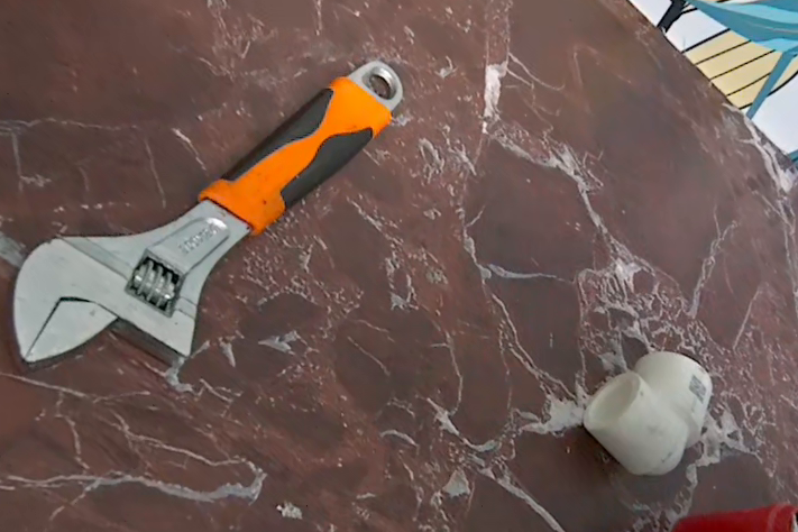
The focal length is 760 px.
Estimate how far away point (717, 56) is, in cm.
57.5
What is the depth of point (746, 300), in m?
0.491
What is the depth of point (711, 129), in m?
0.532
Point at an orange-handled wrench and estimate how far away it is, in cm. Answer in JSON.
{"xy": [189, 238], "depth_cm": 26.2}
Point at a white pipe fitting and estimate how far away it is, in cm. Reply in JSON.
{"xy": [649, 412], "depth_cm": 34.2}
